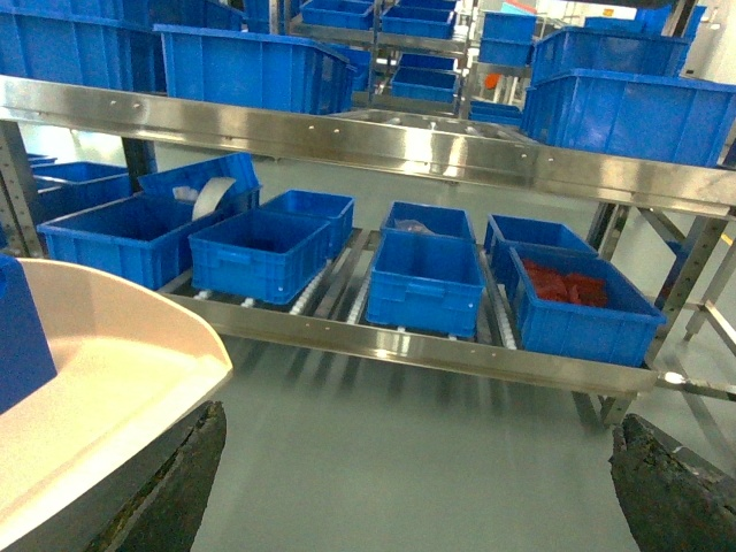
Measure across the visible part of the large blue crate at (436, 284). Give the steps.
Actual span ≈ 30.8 cm
Edge pixels: (372, 274), (482, 291)
Span in pixels = √((482 − 372)² + (291 − 274)²) = 111 px
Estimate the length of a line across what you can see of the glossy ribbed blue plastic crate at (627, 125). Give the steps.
Actual span ≈ 16.7 cm
Edge pixels: (624, 155), (634, 74)
Span in pixels = √((634 − 624)² + (155 − 74)²) = 82 px
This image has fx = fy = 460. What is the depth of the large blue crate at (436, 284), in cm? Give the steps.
Distance = focal length × actual span / span in pixels = 460 × 30.8 / 111 = 127.6 cm
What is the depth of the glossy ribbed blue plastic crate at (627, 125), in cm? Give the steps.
Distance = focal length × actual span / span in pixels = 460 × 16.7 / 82 = 93.7 cm
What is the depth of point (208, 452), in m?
0.09
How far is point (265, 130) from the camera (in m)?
1.06
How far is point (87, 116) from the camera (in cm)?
110.9
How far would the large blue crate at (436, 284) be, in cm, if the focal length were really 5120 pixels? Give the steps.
Distance = focal length × actual span / span in pixels = 5120 × 30.8 / 111 = 1420.7 cm
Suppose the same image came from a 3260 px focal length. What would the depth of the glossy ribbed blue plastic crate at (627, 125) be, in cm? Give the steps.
Distance = focal length × actual span / span in pixels = 3260 × 16.7 / 82 = 663.9 cm
